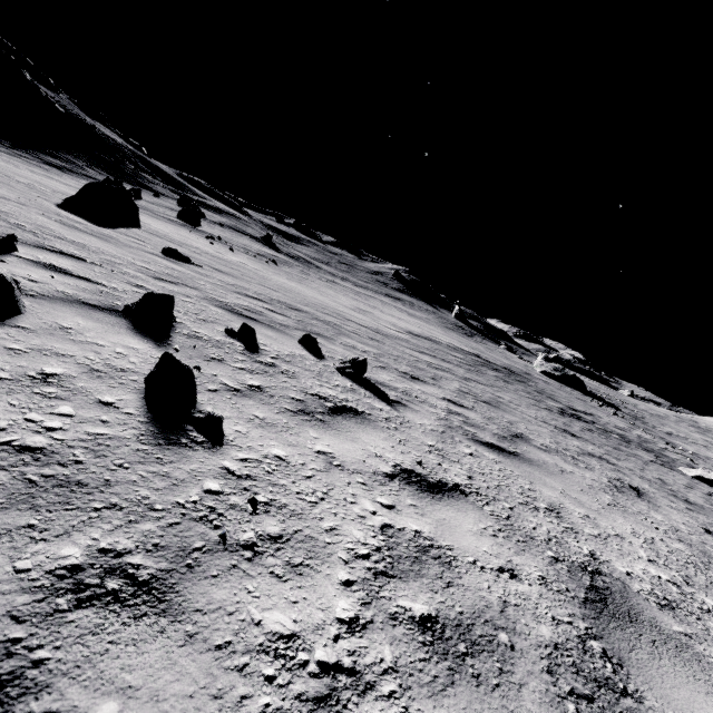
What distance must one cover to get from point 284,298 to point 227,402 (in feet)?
30.3

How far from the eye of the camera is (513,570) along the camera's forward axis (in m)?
1.88

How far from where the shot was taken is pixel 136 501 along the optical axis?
125 centimetres

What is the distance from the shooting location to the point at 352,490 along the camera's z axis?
197cm

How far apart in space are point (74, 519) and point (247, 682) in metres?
0.70

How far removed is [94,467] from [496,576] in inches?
72.9

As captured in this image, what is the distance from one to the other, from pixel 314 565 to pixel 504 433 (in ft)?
16.4

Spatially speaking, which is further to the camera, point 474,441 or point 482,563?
point 474,441

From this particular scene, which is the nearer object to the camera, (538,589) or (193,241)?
(538,589)

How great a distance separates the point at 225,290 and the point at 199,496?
22.1 ft

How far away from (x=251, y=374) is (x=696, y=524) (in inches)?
274

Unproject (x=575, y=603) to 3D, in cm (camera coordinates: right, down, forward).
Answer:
(113, 127, 184)

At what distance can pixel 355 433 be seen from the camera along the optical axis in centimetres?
286

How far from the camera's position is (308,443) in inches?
90.7

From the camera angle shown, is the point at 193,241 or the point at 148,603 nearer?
the point at 148,603

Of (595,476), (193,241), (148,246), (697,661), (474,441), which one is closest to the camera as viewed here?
(697,661)

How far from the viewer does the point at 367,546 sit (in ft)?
5.12

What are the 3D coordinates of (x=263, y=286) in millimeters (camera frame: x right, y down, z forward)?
(-3076, -2303, 11789)

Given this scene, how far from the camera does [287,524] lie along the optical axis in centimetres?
148

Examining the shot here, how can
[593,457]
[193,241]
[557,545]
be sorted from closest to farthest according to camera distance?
1. [557,545]
2. [593,457]
3. [193,241]

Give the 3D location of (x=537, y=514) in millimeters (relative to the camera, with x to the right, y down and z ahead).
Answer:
(1457, 1269, 2869)

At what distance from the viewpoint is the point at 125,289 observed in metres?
4.08

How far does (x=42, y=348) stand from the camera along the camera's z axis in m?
2.02
